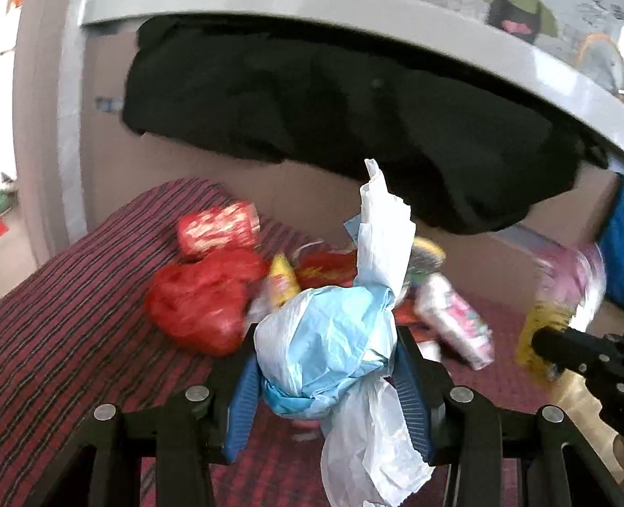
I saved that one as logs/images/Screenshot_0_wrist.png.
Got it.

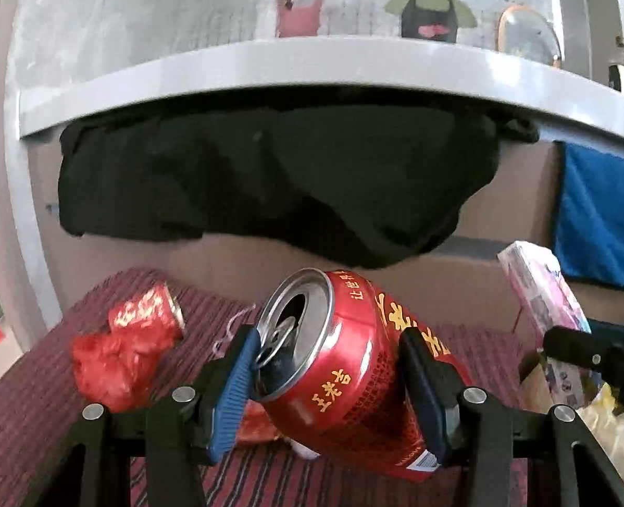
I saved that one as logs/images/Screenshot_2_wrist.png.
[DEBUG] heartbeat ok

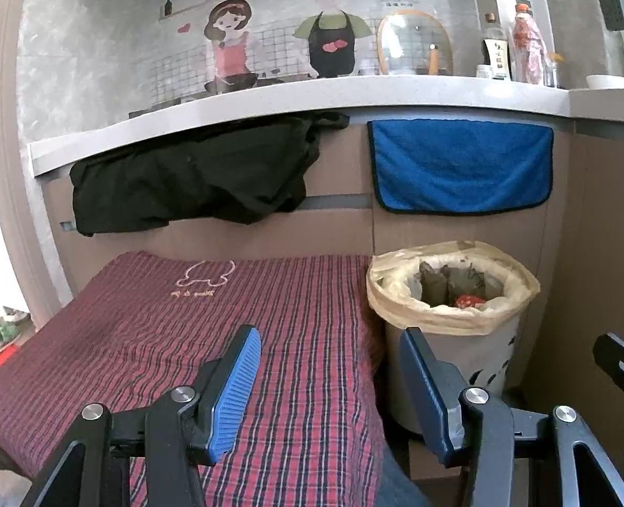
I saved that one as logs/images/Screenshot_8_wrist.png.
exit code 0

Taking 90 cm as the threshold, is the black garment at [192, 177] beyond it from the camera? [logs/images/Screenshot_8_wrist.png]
No.

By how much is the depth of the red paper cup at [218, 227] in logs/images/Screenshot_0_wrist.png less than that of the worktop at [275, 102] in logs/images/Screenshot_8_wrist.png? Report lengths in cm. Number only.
17.8

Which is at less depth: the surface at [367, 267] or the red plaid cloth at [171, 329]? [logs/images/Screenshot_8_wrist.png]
red plaid cloth at [171, 329]

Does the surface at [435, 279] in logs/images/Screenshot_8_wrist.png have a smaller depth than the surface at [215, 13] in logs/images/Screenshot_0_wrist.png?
No.

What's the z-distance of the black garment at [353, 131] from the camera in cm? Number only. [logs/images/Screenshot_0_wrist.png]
33.4

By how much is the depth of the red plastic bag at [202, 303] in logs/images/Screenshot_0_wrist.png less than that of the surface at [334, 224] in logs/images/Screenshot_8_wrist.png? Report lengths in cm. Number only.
37.3

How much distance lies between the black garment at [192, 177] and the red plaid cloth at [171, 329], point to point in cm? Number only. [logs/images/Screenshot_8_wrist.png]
28.8

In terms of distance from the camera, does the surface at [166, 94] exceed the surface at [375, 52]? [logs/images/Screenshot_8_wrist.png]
Yes.

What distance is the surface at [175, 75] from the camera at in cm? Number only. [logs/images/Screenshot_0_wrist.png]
36.2

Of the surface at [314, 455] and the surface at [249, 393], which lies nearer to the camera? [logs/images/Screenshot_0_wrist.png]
surface at [249, 393]

